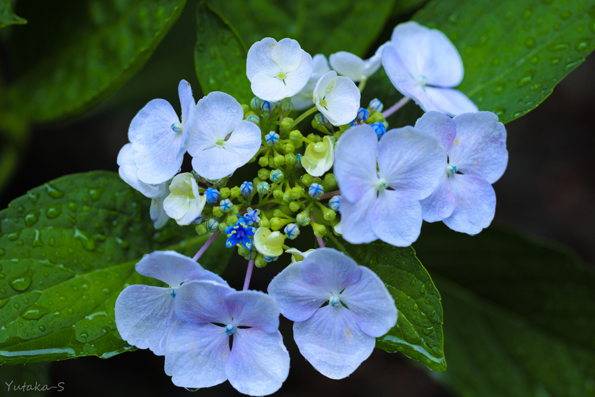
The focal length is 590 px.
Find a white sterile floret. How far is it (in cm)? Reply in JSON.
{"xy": [341, 315], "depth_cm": 15.6}
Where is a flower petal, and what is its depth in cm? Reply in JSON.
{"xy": [174, 268], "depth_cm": 15.0}
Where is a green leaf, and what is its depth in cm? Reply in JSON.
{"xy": [406, 300], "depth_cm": 16.0}
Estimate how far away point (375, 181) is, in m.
0.150
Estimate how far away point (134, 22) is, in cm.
20.8
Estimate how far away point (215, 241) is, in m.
0.192
